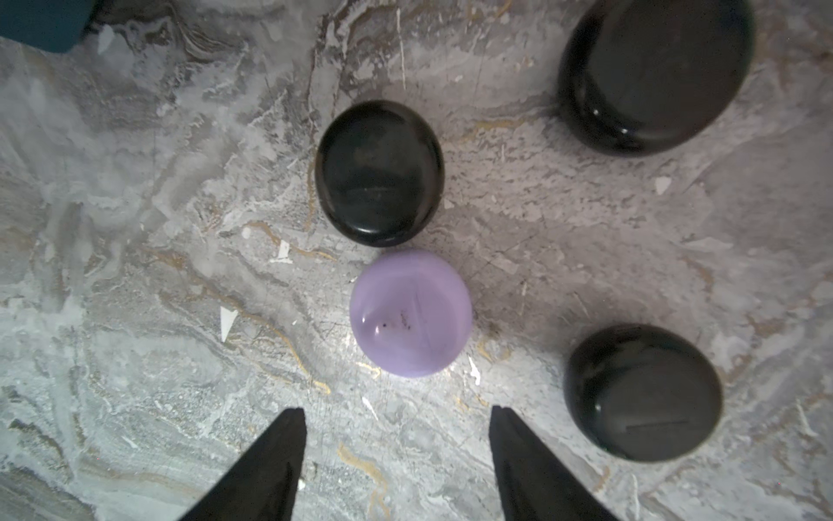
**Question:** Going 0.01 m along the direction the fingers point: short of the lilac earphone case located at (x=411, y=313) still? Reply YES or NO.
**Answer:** YES

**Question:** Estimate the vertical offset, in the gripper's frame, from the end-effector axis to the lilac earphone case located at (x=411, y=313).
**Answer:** up by 0.021 m

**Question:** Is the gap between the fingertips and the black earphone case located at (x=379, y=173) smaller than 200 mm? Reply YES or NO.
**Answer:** YES

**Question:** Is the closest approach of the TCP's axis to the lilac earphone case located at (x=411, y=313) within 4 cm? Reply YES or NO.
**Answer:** YES

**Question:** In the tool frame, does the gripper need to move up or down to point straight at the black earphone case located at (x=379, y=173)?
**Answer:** up

